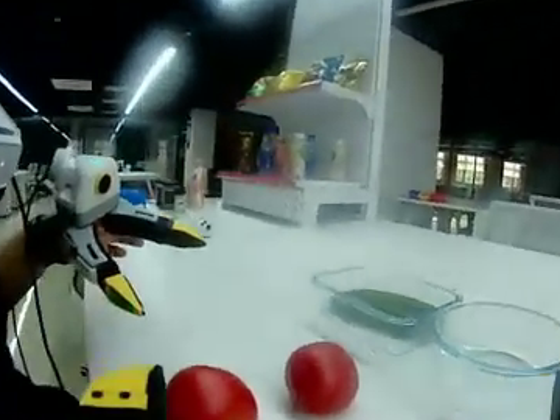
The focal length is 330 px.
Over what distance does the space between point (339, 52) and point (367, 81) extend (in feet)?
0.90

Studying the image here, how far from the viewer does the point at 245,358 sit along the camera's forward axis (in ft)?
1.16

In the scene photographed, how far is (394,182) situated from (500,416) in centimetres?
310.1

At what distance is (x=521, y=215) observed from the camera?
0.96 metres

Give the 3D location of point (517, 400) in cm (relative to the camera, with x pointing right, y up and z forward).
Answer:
(22.6, -19.7, 22.4)

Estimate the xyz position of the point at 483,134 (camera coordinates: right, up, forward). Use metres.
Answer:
(2.401, 0.947, 3.341)

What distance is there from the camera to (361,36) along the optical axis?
52.88 inches

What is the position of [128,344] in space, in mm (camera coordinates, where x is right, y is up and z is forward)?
(-199, -162, 358)

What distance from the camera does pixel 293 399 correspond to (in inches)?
10.38

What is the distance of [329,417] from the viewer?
0.25 metres

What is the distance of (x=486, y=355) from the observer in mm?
318

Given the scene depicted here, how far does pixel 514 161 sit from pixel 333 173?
9.782 feet

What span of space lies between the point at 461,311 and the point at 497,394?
116mm

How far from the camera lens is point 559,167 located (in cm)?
262.2

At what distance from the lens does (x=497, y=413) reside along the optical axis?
0.22 m

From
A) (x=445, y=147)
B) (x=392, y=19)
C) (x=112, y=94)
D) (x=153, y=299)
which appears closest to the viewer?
(x=153, y=299)

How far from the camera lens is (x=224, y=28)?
380.3 centimetres

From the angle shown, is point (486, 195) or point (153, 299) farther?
point (486, 195)

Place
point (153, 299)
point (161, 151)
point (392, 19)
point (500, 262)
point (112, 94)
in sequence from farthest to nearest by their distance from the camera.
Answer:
point (161, 151) > point (112, 94) > point (392, 19) > point (500, 262) > point (153, 299)

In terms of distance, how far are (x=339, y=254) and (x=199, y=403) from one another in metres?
0.68

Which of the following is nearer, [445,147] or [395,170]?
[395,170]

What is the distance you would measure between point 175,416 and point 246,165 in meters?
1.52

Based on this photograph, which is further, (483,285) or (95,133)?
(95,133)
